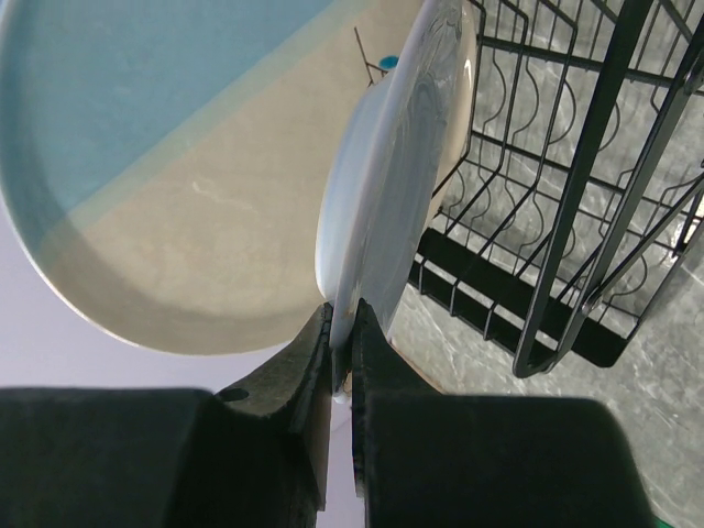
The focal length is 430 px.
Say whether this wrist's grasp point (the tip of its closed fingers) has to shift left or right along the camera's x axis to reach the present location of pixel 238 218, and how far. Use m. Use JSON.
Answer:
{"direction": "left", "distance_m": 0.047}

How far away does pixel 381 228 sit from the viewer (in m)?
0.153

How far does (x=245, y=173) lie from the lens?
17.5 centimetres

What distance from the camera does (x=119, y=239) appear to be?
0.516 feet

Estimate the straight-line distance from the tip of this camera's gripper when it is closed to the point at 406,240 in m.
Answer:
0.050

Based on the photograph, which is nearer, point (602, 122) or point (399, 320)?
point (602, 122)

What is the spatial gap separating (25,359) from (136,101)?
41.9 centimetres

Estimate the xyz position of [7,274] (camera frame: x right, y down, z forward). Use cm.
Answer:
(-30.8, 1.1, 37.3)

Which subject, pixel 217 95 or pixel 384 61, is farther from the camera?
pixel 384 61

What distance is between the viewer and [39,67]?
0.382 ft

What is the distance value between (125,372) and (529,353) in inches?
19.77

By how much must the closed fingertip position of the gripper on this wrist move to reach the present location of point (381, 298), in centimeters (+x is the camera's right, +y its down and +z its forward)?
(1.3, -0.4, 2.2)

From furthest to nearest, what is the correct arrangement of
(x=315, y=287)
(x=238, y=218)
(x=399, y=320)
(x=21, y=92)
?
1. (x=399, y=320)
2. (x=315, y=287)
3. (x=238, y=218)
4. (x=21, y=92)

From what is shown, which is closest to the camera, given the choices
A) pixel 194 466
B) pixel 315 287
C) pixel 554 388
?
pixel 194 466

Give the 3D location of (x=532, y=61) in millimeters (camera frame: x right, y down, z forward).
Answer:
(151, -175, 375)

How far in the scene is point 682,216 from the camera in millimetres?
355

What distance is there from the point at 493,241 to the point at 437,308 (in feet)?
0.819

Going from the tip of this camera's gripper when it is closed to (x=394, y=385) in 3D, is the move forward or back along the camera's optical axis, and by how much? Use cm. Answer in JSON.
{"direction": "back", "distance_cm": 6.9}

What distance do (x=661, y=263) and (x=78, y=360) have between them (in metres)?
0.601

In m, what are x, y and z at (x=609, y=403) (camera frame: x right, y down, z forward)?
(0.313, 0.178, 0.538)

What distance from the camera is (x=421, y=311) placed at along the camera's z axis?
78.8 centimetres

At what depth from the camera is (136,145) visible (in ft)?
0.471

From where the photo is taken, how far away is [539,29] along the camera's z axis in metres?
0.358

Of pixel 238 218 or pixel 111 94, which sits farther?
pixel 238 218

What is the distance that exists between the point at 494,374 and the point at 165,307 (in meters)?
0.629

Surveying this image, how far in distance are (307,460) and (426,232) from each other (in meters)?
0.529

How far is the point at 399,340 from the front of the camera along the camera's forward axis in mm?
919
